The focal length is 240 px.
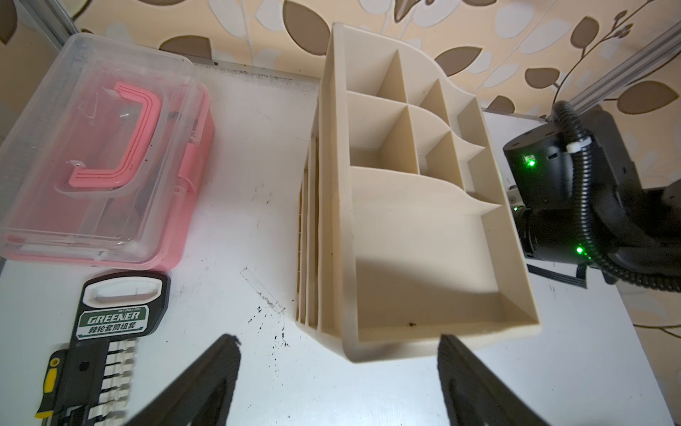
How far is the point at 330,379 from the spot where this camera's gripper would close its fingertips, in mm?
304

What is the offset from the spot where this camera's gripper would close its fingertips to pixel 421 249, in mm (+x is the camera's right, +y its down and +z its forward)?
(66, -23, 94)

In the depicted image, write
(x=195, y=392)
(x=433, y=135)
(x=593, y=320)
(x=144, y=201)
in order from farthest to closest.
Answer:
(x=593, y=320) → (x=144, y=201) → (x=433, y=135) → (x=195, y=392)

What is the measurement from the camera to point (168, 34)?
449 mm

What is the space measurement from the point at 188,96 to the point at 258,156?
0.131m

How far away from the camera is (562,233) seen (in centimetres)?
19.7

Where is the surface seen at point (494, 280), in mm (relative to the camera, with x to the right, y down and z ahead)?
(127, 51, 193)

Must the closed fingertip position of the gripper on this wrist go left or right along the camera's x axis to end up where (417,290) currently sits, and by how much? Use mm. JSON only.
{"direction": "right", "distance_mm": 59}

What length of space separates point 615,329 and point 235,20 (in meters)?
0.963

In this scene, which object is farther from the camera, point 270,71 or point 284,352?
point 270,71

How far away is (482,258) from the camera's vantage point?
198 mm

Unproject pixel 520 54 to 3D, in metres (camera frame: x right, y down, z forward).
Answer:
(0.407, -0.333, 0.532)

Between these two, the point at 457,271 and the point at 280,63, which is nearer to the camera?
the point at 457,271

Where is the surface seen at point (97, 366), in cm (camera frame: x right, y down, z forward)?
(-28.3, 16.8, 27.6)

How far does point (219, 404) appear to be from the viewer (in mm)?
81

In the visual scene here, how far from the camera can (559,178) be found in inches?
7.32

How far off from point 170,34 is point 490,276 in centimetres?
63.2

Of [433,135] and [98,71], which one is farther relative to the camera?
[98,71]

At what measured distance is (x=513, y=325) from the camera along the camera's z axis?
0.160 meters

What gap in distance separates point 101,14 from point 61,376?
53.3cm

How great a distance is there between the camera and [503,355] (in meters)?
0.421

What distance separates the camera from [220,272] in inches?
13.94

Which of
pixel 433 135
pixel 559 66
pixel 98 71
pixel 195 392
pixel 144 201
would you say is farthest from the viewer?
pixel 559 66

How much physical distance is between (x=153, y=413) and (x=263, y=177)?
0.387m

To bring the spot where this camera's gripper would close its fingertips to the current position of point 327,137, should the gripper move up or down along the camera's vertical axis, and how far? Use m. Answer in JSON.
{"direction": "up", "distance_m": 0.100}

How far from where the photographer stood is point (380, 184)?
16.4cm
